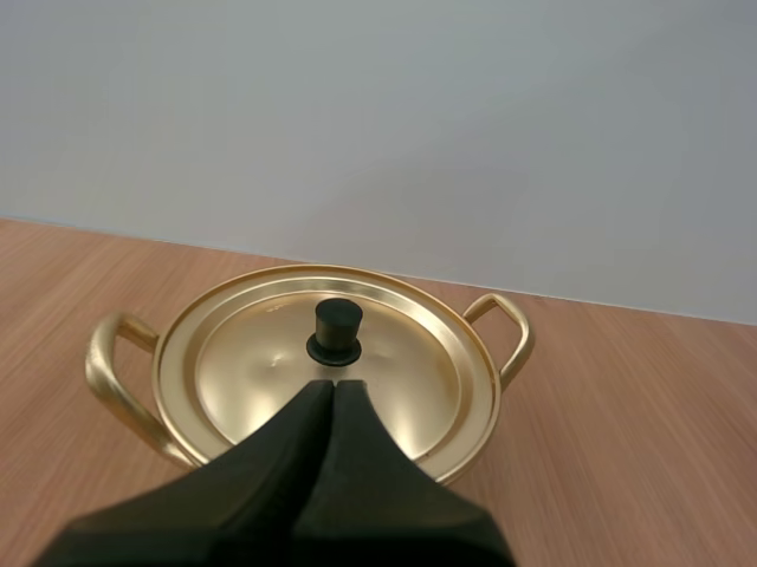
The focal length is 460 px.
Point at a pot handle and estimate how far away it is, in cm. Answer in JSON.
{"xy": [124, 406], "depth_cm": 17.2}
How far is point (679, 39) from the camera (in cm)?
33.4
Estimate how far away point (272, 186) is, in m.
0.399
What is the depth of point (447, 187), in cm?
40.0
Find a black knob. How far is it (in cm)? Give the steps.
Pixel: (335, 345)
Endpoints: (332, 365), (336, 298)
Size in pixels = √((336 - 332)² + (365 - 298)²) = 67 px
True size ≈ 3.2 cm
Depth = focal length · true size / size in pixels = 460 · 3.2 / 67 = 22.0 cm
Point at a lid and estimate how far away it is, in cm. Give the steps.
Pixel: (243, 349)
Endpoints: (156, 356), (498, 381)
Size in pixels = √((498 - 156)² + (381 - 356)²) = 343 px
True size ≈ 16.7 cm
Depth = focal length · true size / size in pixels = 460 · 16.7 / 343 = 22.4 cm
